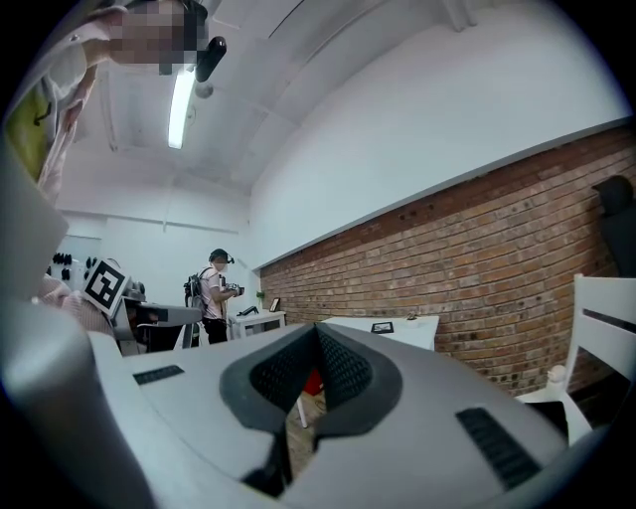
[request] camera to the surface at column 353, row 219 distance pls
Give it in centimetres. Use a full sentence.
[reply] The surface at column 353, row 219 sits 100.7 cm from the camera.
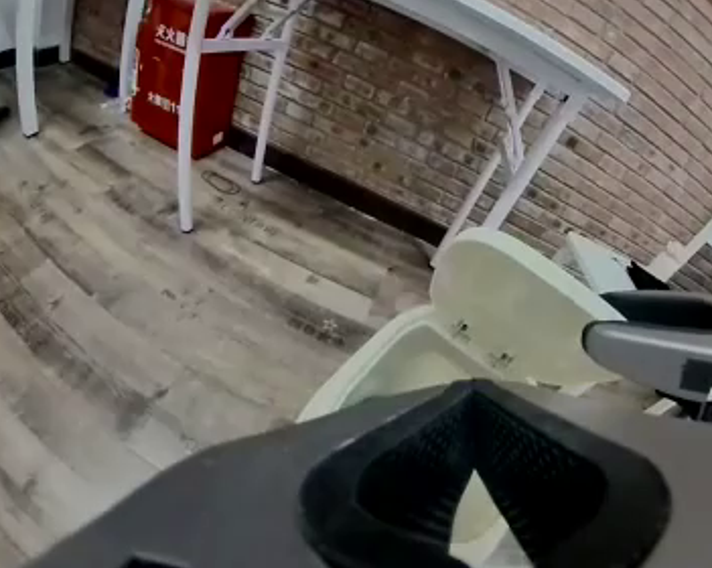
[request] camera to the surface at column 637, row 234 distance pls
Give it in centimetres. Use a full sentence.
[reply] The surface at column 637, row 234 sits 81.9 cm from the camera.
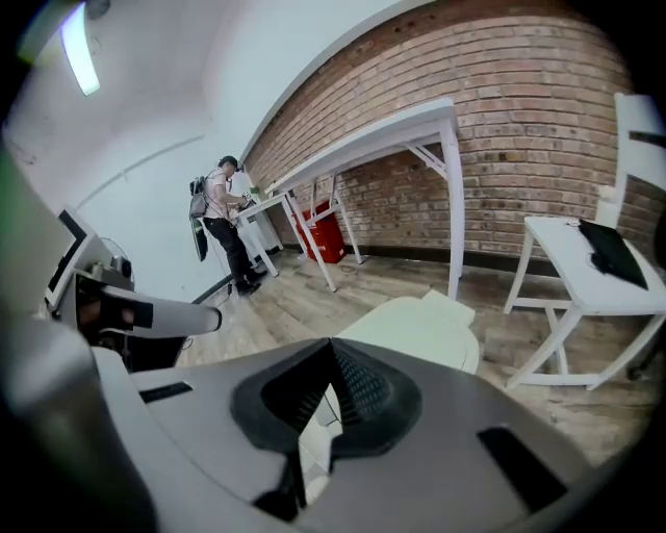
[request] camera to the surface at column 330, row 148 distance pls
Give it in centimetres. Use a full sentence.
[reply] The surface at column 330, row 148 sits 37.3 cm from the camera.
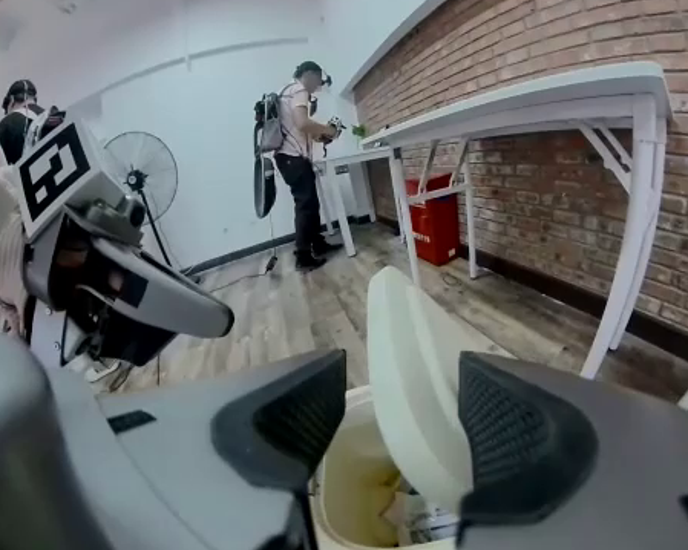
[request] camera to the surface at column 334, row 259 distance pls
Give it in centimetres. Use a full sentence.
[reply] The surface at column 334, row 259 sits 182.1 cm from the camera.
